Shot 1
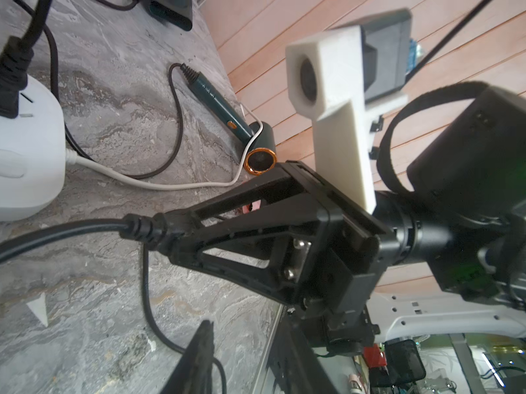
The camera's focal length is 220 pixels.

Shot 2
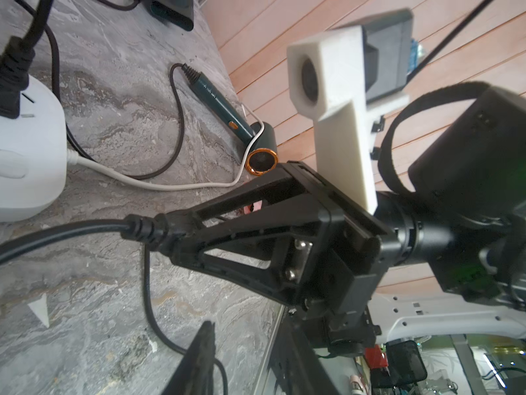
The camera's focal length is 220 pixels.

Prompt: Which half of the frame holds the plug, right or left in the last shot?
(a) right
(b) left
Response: b

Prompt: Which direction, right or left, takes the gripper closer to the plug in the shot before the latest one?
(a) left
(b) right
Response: a

